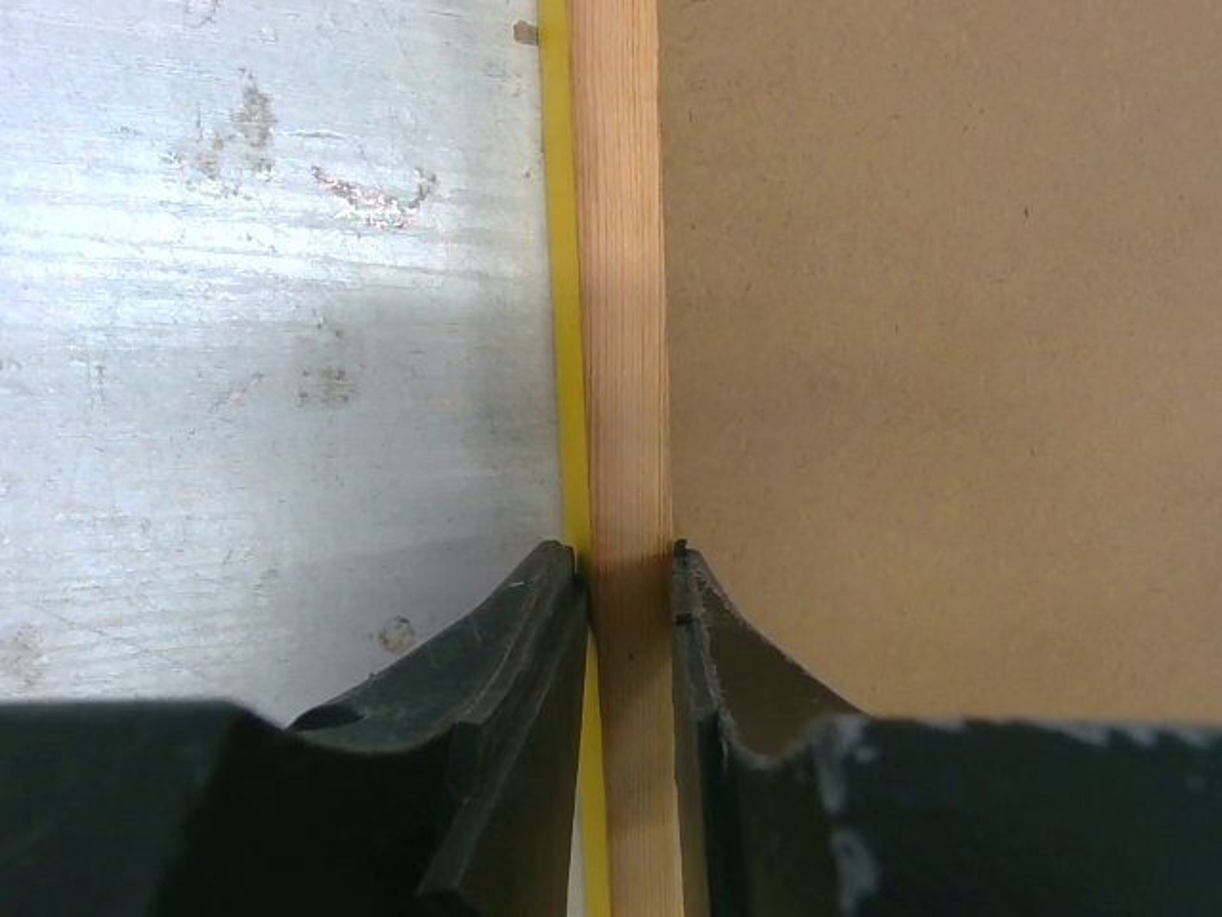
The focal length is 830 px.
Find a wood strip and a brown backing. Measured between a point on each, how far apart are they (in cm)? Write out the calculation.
Wood strip: pixel (604, 256), depth ≈ 13.7 cm
Brown backing: pixel (1070, 228), depth ≈ 17.6 cm
Difference across the image ≈ 9.9 cm
Depth difference = 17.6 − 13.7 = 3.9 cm
Straight-line distance = √(difference across the image² + depth difference²) = √(9.9² + 3.9²) = 10.6 cm
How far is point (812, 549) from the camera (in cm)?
16.6
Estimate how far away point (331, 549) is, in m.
0.144
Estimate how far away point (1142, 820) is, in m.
0.031
